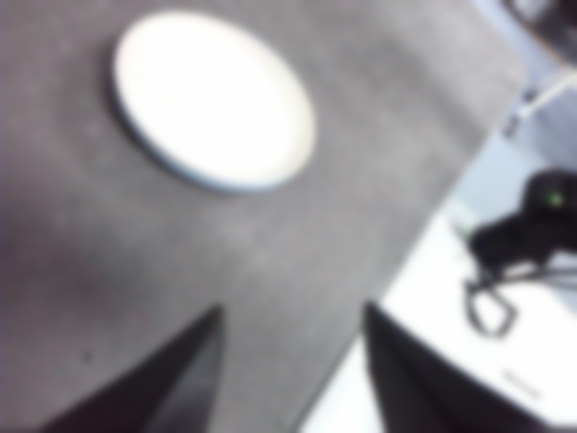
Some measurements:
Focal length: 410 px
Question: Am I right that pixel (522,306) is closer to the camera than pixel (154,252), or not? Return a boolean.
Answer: False

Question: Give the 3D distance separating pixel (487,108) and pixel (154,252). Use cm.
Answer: About 60.2 centimetres

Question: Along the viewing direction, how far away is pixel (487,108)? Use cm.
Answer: About 69.3 centimetres

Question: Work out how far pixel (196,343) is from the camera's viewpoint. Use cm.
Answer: About 9.6 centimetres

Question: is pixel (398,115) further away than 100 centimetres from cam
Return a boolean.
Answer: False

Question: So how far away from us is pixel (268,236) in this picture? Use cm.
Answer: About 40.0 centimetres

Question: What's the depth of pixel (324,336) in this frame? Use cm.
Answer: About 38.3 centimetres

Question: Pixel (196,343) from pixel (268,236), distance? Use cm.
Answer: About 30.3 centimetres

